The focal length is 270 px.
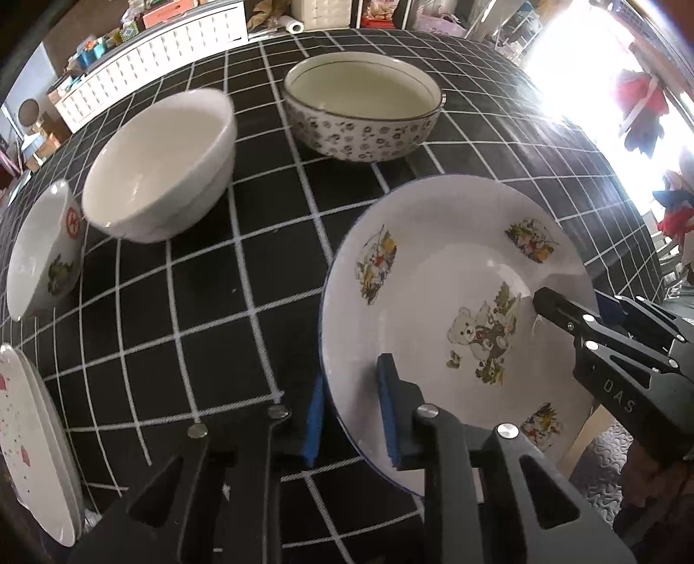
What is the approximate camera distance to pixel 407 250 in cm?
13.7

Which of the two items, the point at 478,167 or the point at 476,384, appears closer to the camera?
the point at 476,384

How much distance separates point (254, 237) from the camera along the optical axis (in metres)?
0.153

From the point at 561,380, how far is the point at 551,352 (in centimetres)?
2.0

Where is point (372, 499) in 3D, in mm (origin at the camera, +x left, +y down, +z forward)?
(-12, 114, 112)

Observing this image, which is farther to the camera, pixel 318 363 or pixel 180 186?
pixel 318 363

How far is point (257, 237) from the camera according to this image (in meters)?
0.153

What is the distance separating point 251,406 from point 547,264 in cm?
19.8

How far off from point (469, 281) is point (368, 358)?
74 mm

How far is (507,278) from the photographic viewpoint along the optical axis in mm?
145

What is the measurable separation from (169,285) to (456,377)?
17.8 centimetres

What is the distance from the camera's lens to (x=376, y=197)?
0.549ft

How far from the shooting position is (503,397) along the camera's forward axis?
126 mm

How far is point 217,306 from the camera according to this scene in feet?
0.457

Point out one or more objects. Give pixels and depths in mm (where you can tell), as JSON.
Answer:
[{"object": "plain white bowl", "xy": [162, 162], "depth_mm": 139}, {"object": "small printed bowl", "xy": [44, 251]}, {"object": "table", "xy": [195, 303], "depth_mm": 138}, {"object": "blue-flowered bowl", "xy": [362, 108]}, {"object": "white plate", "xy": [438, 277], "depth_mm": 141}]

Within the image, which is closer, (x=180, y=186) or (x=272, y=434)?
(x=272, y=434)

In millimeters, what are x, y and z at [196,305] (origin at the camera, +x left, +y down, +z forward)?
(91, 9, 138)

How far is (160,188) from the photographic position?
5.57 inches
